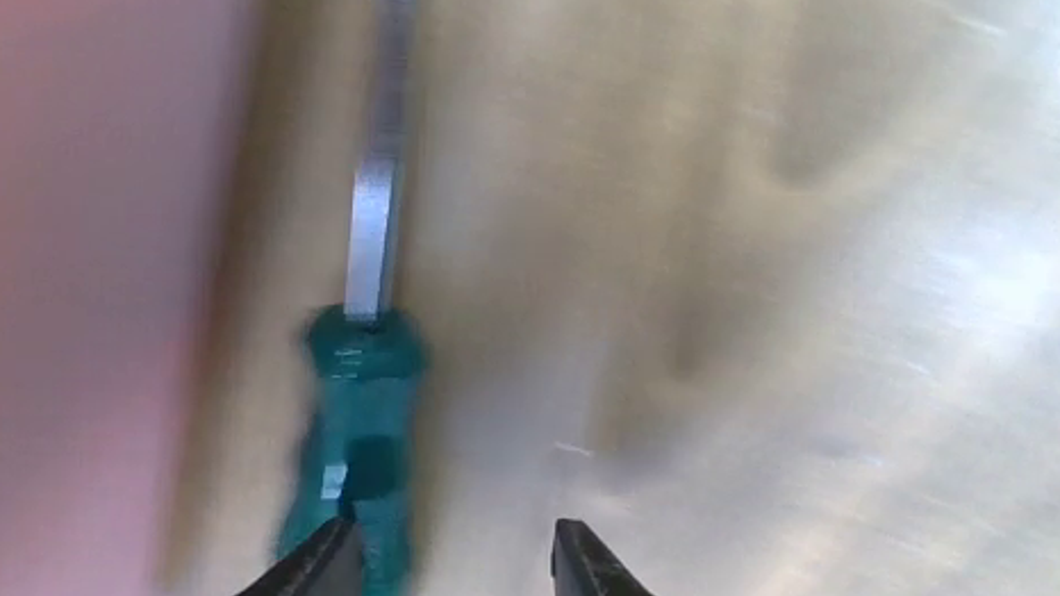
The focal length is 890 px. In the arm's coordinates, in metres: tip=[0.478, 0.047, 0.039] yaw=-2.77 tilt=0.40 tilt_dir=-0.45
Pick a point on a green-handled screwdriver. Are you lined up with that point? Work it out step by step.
Green-handled screwdriver: at (365, 346)
Going straight down, the gripper lands at: (490, 469)
Offset right in the image ≈ -0.020 m
Offset up in the image ≈ 0.026 m
Image right, in the arm's axes = (cos(yaw), sin(yaw)) = (cos(-2.77), sin(-2.77)) = (-0.932, -0.363)
Image up, in the arm's axes = (-sin(yaw), cos(yaw)) = (0.363, -0.932)
Move = offset right × image right + offset up × image up = -0.020 × (-0.932, -0.363) + 0.026 × (0.363, -0.932) = (0.028, -0.017) m
Goal = tip + move = (0.478, 0.047) + (0.028, -0.017) = (0.506, 0.030) m
Length of the move = √(0.028² + (-0.017)²) = 0.033 m
Lined up (within 0.02 m)? 0.033 ≥ 0.02, so no
